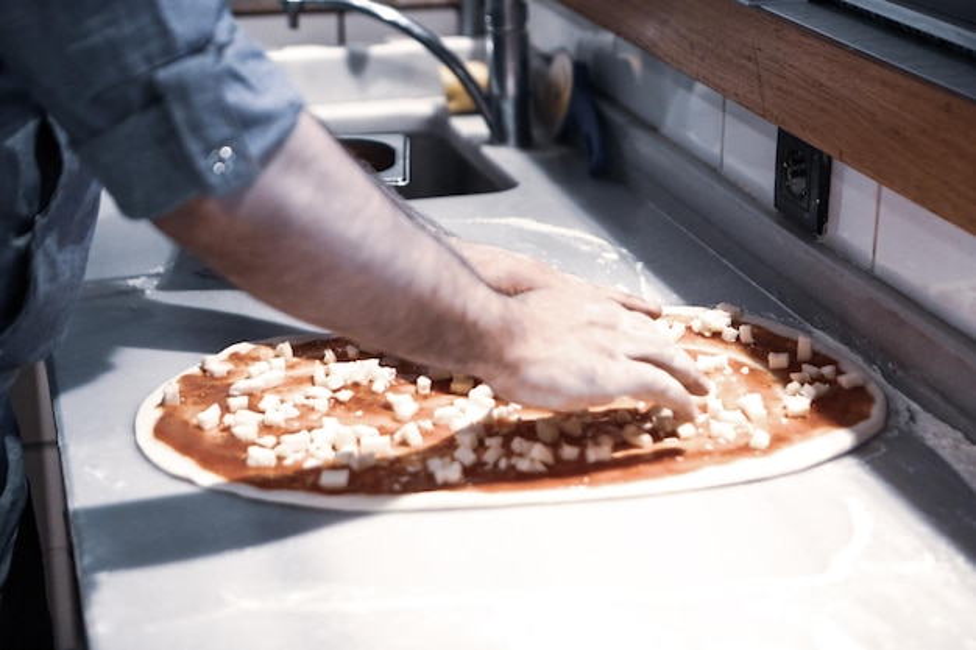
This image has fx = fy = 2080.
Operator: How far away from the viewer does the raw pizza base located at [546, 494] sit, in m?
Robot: 1.33 m
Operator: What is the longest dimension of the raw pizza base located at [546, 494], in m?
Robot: 0.46 m
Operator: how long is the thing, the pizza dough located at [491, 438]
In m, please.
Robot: 0.51 m
